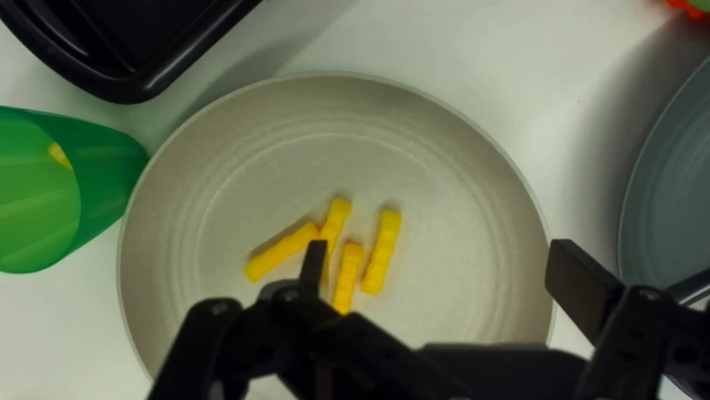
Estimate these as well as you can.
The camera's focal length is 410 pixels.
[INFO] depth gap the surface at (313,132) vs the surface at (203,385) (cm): 15.7
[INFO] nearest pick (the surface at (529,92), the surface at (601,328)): surface at (601,328)
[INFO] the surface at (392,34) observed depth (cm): 23.3
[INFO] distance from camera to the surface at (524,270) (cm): 23.5
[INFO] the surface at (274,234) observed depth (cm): 25.6
